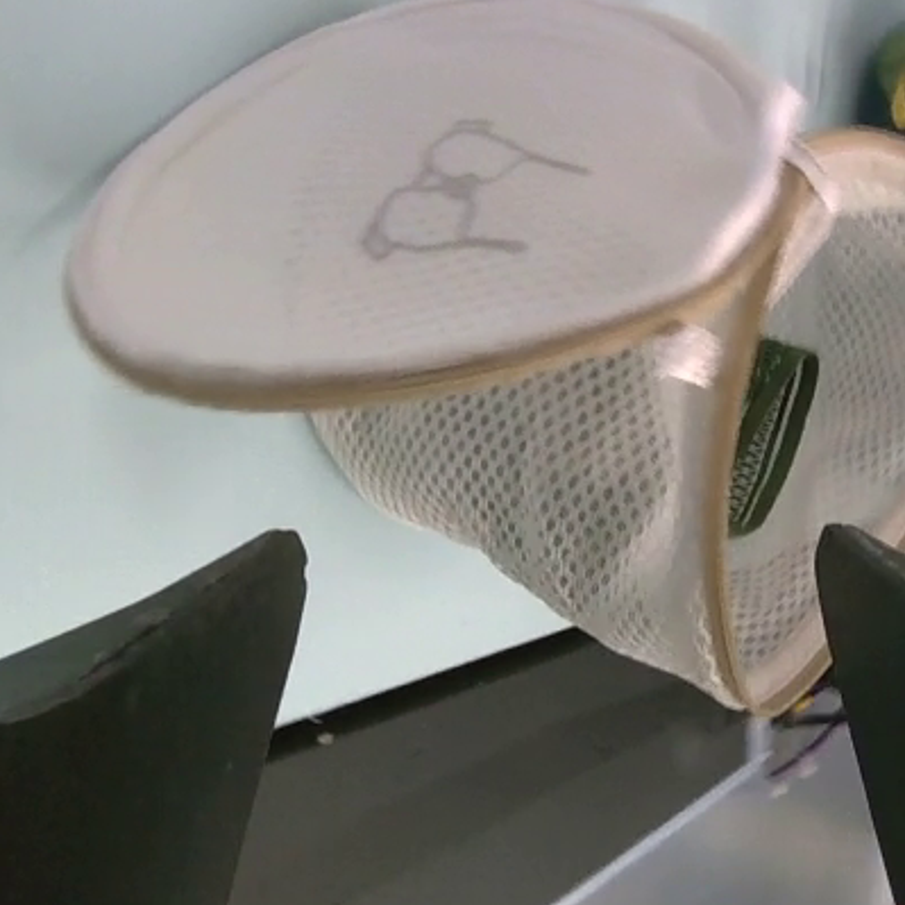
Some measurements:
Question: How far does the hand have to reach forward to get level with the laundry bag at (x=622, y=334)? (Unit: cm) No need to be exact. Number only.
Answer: 3

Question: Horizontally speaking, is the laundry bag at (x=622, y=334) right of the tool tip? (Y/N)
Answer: Y.

